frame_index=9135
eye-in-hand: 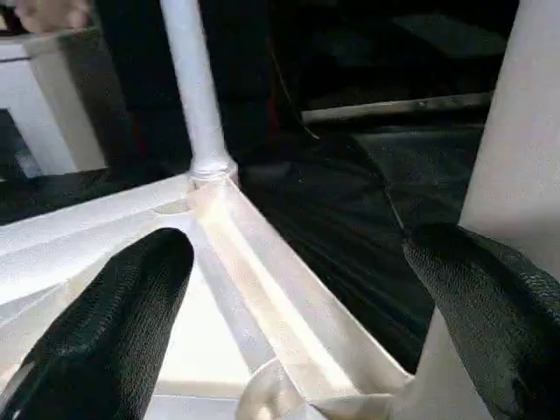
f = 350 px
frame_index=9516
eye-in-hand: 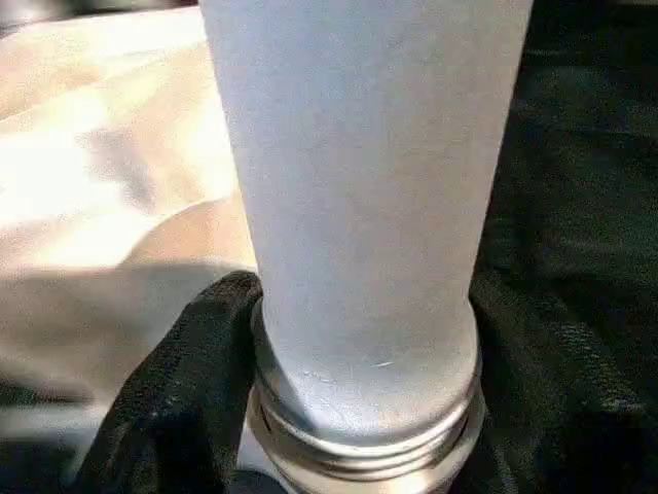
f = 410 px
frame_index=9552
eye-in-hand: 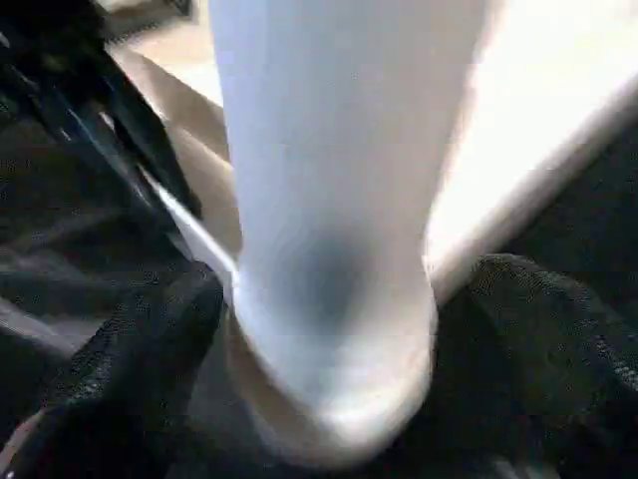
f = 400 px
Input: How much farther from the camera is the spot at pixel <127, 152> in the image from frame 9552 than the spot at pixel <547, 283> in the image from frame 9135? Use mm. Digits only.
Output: 129
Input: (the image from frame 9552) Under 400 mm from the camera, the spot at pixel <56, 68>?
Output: yes
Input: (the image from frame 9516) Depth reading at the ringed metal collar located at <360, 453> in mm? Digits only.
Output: 77
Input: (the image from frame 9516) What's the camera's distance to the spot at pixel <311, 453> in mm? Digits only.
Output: 80
